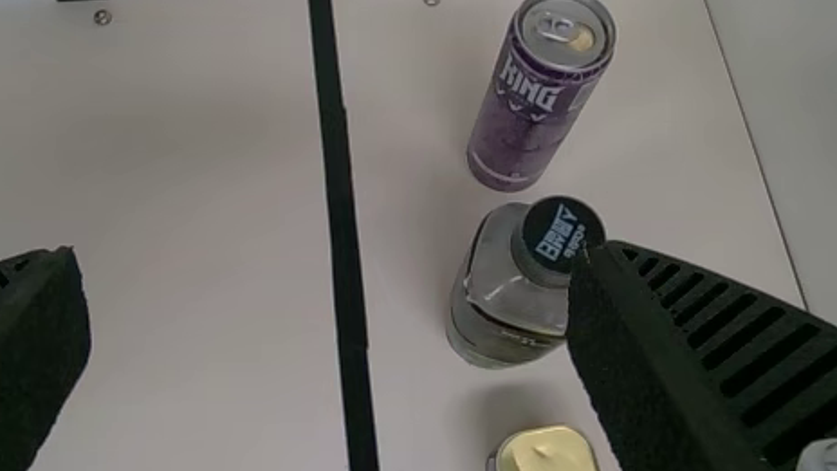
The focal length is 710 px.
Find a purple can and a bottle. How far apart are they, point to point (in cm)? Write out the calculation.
Purple can: at (560, 44), depth ≈ 37.1 cm
Bottle: at (511, 300), depth ≈ 34.1 cm
Gap in the image plane ≈ 13.4 cm
Depth gap = 37.1 - 34.1 = 3.0 cm
Distance = sqrt(gap in the image plane^2 + depth gap^2) = sqrt(13.4^2 + 3.0^2) = 13.7 cm
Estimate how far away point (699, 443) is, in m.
0.069
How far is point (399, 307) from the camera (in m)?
0.467
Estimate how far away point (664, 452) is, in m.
0.077
